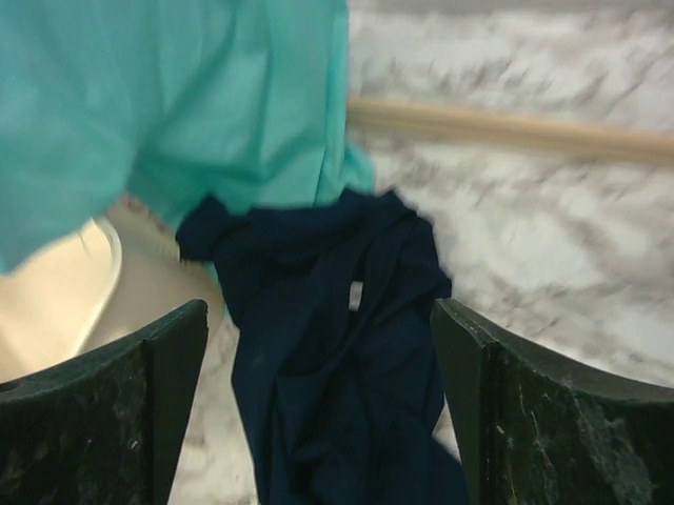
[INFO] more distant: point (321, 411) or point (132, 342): point (321, 411)
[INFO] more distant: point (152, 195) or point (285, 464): point (152, 195)
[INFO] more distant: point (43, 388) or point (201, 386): point (201, 386)
